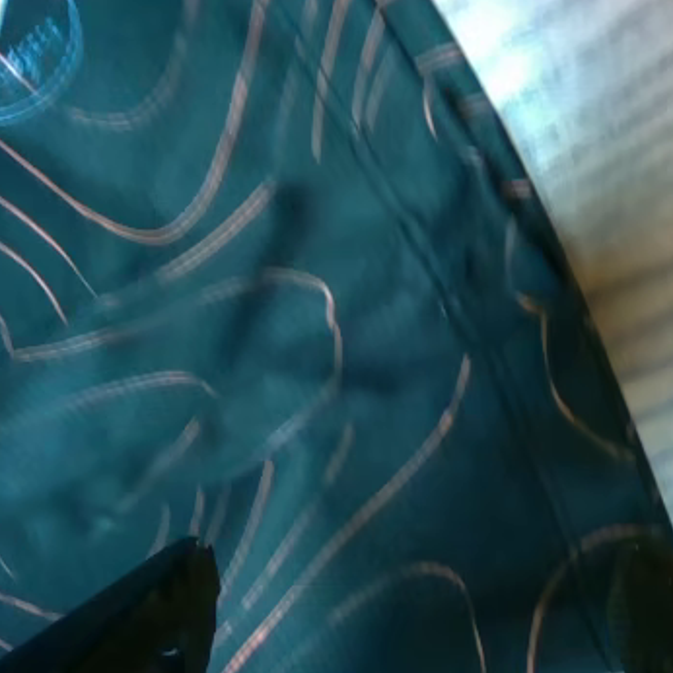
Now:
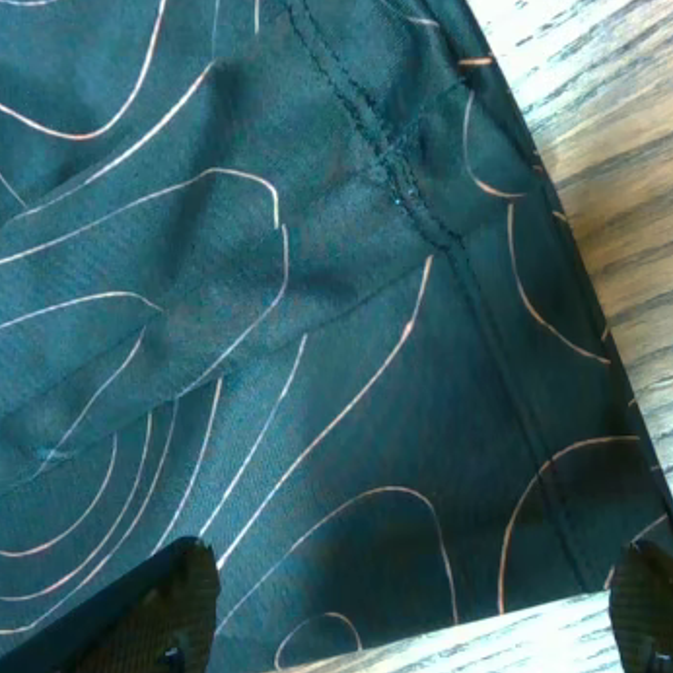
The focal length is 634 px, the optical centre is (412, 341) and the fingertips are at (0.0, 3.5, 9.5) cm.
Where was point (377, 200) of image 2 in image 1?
[424, 307]
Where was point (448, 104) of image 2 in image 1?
[493, 231]
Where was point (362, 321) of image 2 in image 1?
[405, 414]
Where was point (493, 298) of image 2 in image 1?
[526, 396]
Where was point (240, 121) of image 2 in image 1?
[301, 235]
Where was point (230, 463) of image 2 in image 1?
[274, 539]
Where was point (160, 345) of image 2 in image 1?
[216, 427]
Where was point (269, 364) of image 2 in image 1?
[316, 450]
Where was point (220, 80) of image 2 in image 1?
[285, 201]
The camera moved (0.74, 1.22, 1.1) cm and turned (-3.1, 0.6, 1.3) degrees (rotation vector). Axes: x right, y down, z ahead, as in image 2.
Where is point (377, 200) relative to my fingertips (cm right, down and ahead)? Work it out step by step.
Match in image 1: (424, 307)
Lens distortion: small
Without the rotation = (424, 307) rotated by (3.1, -0.6, -1.3) degrees = (416, 272)
Disparity in y = 272 - 200 = 72 px
Pixels from centre = 272 - 341 = -69 px
Depth = (focal length * move down - pixels from centre * move ahead) / disparity = (634 * 1.22 - (-69) * 1.1) / 72 = (773.48 - (-75.9)) / 72 = 849.38 / 72 = 11.8 cm
Right of the camera = (x - centre x) * depth / focal length = (377 - 412) * 11.8 / 634 = -0.7 cm
Down from the camera = (y - centre y) * depth / focal length = (200 - 341) * 11.8 / 634 = -2.6 cm
Offset = (right, down, depth) - fingertips = (-0.7, -2.6, 11.8) - (0.0, 3.5, 9.5) = (-0.7, -6.1, 2.3) cm
Between the fingers? no
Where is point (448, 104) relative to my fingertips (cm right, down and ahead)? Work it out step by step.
Match in image 1: (493, 231)
Lens distortion: small
Without the rotation = (493, 231) rotated by (3.1, -0.6, -1.3) degrees = (484, 194)
Disparity in y = 194 - 104 = 90 px
Pixels from centre = 194 - 341 = -147 px
Depth = (focal length * move down - pixels from centre * move ahead) / disparity = (634 * 1.22 - (-147) * 1.1) / 90 = (773.48 - (-161.7)) / 90 = 935.18 / 90 = 10.4 cm
Right of the camera = (x - centre x) * depth / focal length = (448 - 412) * 10.4 / 634 = 0.6 cm
Down from the camera = (y - centre y) * depth / focal length = (104 - 341) * 10.4 / 634 = -3.9 cm
Offset = (right, down, depth) - fingertips = (0.6, -3.9, 10.4) - (0.0, 3.5, 9.5) = (0.6, -7.4, 0.9) cm
Between the fingers? no
